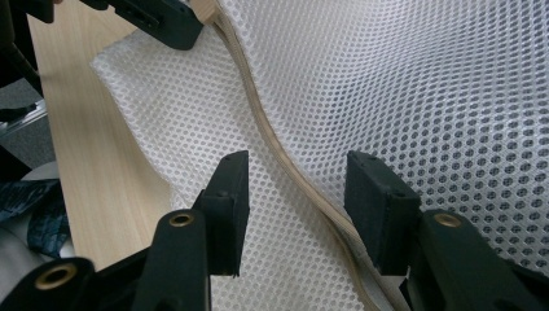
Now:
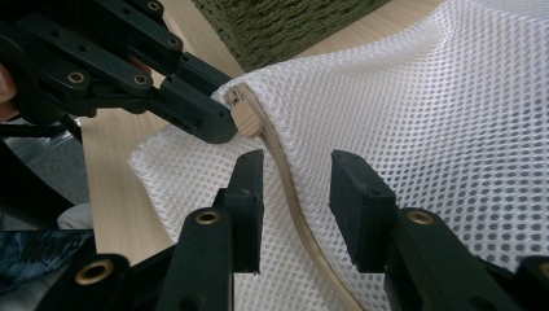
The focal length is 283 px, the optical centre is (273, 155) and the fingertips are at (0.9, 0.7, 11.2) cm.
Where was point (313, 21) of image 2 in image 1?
out of view
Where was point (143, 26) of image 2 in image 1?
out of view
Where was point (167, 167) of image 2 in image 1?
[131, 72]
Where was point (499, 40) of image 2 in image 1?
out of view
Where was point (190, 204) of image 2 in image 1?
[155, 108]
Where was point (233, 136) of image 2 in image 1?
[196, 40]
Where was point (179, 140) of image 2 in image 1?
[142, 47]
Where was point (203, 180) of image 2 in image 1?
[168, 87]
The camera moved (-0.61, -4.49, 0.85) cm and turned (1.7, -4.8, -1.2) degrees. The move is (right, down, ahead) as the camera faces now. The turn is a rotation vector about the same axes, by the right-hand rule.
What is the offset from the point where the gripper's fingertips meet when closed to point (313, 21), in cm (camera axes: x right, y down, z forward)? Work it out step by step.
Same point in image 1: out of view, so can't triangulate
Estimated depth ≈ 25.0 cm
Right of the camera = (x - centre x) · depth / focal length = (313 - 273) · 25.0 / 283 = 3.5 cm
Down from the camera = (y - centre y) · depth / focal length = (21 - 155) · 25.0 / 283 = -11.8 cm
From the fingertips = (right, down, depth) - fingertips = (3.5, -11.8, 25.0) - (0.9, 0.7, 11.2) = (2.6, -12.5, 13.8) cm
Between the fingers? no
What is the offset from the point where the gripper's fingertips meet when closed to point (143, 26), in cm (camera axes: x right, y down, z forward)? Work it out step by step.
Same point in image 1: out of view, so can't triangulate
Estimated depth ≈ 12.6 cm
Right of the camera = (x - centre x) · depth / focal length = (143 - 273) · 12.6 / 283 = -5.8 cm
Down from the camera = (y - centre y) · depth / focal length = (26 - 155) · 12.6 / 283 = -5.7 cm
From the fingertips = (right, down, depth) - fingertips = (-5.8, -5.7, 12.6) - (0.9, 0.7, 11.2) = (-6.7, -6.4, 1.4) cm
Between the fingers? no
